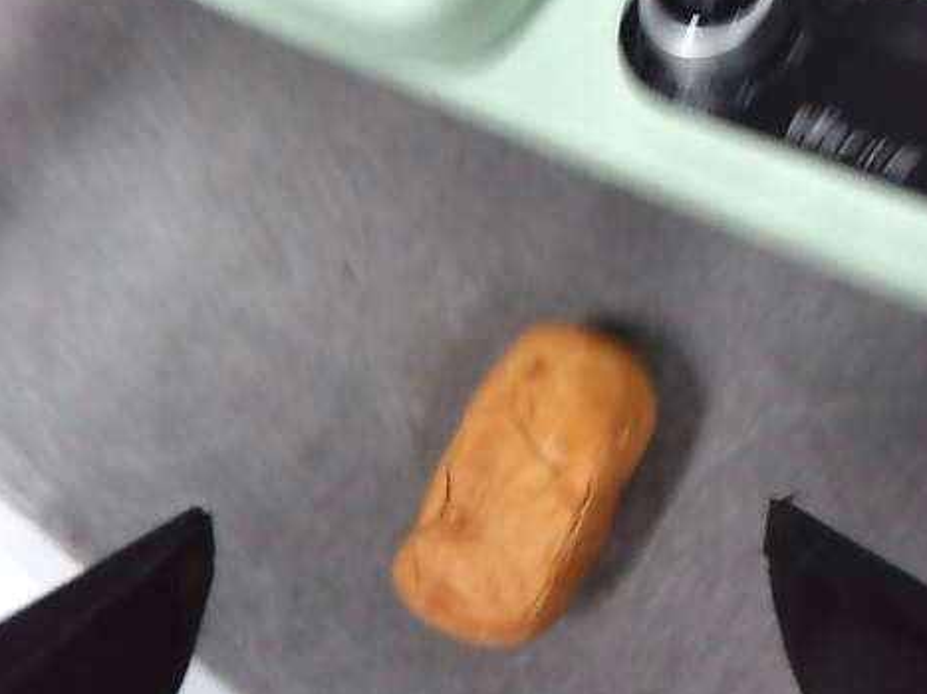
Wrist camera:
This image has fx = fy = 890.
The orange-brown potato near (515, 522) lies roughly 4 in from the fingertips.
